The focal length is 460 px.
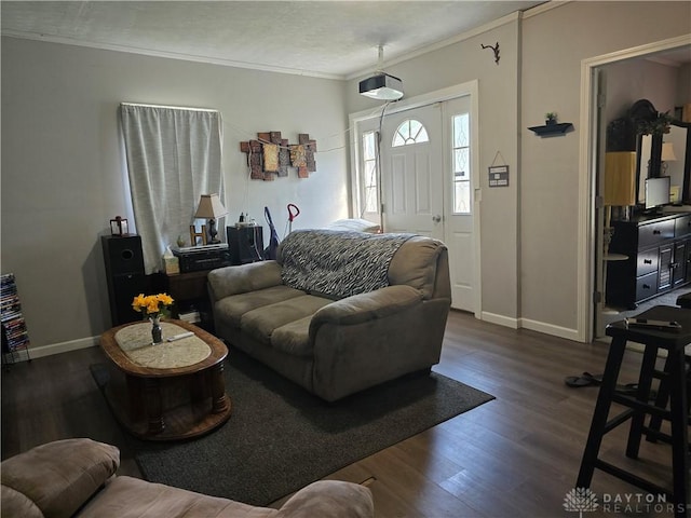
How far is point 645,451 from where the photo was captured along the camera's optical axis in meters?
2.13

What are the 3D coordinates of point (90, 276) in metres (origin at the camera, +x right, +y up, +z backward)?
(-2.24, -0.16, -4.01)

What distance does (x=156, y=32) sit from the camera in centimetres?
369

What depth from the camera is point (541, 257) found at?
376cm

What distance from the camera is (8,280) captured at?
350 centimetres

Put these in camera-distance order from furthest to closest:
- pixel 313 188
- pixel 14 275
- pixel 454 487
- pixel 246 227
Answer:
pixel 313 188 → pixel 246 227 → pixel 14 275 → pixel 454 487

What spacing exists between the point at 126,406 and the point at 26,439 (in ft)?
1.66

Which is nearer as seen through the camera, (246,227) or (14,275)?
(14,275)

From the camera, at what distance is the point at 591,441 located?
183cm

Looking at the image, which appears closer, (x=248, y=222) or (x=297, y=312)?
(x=297, y=312)

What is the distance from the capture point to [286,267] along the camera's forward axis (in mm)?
4109

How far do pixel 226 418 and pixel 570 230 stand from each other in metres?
2.82

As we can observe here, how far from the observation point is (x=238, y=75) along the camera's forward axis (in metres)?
4.69

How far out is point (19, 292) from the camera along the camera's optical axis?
3705 mm

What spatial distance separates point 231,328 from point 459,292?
231cm

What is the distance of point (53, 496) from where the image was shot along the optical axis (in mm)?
1159

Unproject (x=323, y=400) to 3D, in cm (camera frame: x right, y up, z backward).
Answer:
(-13, -86, -276)

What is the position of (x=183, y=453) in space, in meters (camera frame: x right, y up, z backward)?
(-0.82, -0.98, -2.30)

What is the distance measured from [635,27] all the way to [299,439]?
329 cm

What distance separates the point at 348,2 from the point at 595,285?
279 cm

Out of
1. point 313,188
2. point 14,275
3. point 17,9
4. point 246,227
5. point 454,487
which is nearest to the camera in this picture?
point 454,487

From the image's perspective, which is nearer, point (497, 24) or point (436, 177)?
point (497, 24)

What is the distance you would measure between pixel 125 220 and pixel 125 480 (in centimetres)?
307
